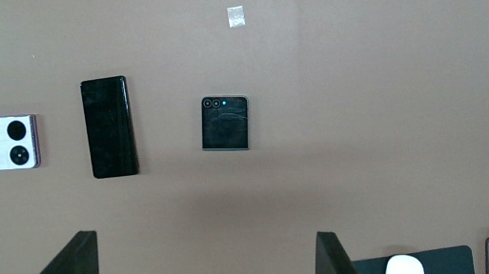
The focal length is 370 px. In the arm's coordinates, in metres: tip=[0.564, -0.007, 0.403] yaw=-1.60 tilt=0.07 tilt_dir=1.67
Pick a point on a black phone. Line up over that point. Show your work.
Black phone: at (225, 122)
Where the gripper would land: (242, 116)
Error right in the image ≈ -0.026 m
Error up in the image ≈ -0.009 m
Image right, in the arm's axes = (cos(yaw), sin(yaw)) = (cos(-1.60), sin(-1.60)) = (-0.029, -1.000)
Image up, in the arm's axes = (-sin(yaw), cos(yaw)) = (1.000, -0.029)
Move = error right × image right + error up × image up = -0.026 × (-0.029, -1.000) + (-0.009) × (1.000, -0.029) = (-0.008, 0.026) m
New position = tip + move = (0.564, -0.007) + (-0.008, 0.026) = (0.556, 0.019) m
Length of the move = √((-0.008)² + 0.026²) = 0.027 m
Lined up to begin with (within 0.02 m)? 0.027 ≥ 0.02, so no
